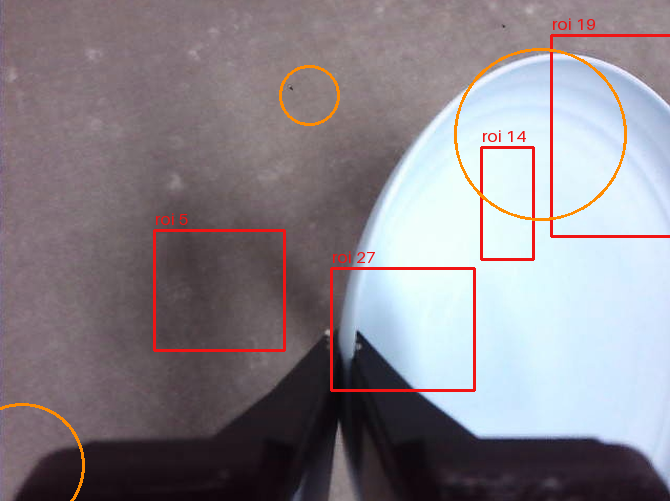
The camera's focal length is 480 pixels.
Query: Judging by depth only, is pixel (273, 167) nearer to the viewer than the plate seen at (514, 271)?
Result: no
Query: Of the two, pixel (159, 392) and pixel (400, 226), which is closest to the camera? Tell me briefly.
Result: pixel (400, 226)
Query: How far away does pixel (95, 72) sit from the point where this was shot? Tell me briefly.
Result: That's 40.8cm.
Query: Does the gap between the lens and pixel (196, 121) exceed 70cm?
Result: no
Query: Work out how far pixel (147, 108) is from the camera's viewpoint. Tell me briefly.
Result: Its depth is about 40.0cm.
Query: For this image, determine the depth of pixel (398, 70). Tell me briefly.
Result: Its depth is about 44.3cm.
